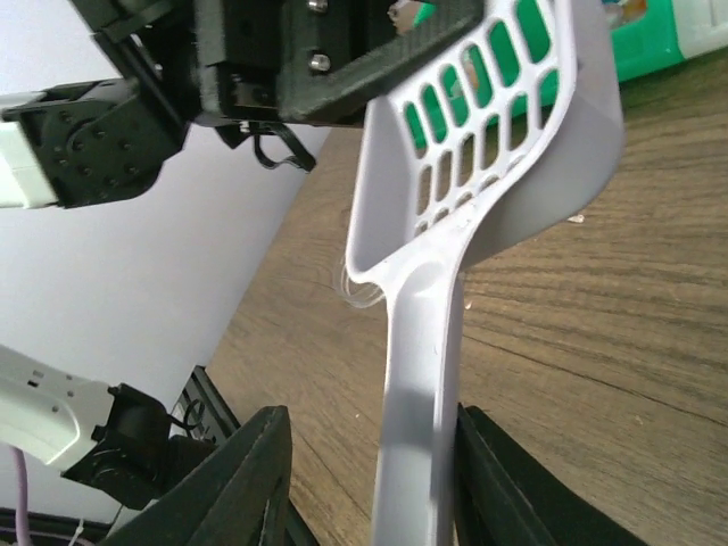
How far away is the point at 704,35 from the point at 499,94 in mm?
166

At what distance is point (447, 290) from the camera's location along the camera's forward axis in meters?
0.093

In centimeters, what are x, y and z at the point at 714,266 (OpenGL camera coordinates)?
(16.2, 0.3, -20.1)

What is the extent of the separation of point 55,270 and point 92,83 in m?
0.460

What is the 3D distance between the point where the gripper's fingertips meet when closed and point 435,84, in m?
0.124

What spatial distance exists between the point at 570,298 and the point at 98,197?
0.937 feet

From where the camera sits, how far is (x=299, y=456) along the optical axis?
1.283 feet

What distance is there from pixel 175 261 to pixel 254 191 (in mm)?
174

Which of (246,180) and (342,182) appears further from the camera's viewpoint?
(246,180)

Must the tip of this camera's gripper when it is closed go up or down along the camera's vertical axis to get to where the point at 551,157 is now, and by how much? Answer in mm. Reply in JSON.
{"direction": "up", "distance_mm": 56}

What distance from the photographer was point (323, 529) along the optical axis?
1.064 ft

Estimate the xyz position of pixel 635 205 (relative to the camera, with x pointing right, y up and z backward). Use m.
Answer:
(0.153, 0.038, -0.246)

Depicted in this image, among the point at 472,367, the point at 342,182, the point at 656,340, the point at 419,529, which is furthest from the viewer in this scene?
the point at 342,182

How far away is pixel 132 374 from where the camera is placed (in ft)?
2.295

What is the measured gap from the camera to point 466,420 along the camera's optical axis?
0.281 ft

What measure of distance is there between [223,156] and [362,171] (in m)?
0.637

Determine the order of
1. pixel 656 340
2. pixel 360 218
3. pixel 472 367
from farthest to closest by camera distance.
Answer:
pixel 472 367, pixel 656 340, pixel 360 218

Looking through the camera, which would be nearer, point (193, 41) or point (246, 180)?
point (193, 41)

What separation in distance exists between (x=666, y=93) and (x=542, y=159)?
0.819 ft

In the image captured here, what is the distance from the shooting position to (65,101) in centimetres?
24.7

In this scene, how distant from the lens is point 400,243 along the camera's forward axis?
0.155m

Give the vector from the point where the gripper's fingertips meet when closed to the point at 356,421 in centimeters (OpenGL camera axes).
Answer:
(-0.6, -8.3, -25.6)

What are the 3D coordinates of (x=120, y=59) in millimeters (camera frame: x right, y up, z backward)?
(-130, 115, -237)

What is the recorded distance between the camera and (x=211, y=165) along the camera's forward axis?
0.725 metres

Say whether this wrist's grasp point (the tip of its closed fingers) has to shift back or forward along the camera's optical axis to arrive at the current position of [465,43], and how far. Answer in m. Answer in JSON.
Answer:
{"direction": "forward", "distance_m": 0.053}

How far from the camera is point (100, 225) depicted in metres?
0.654

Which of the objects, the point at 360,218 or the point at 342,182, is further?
the point at 342,182
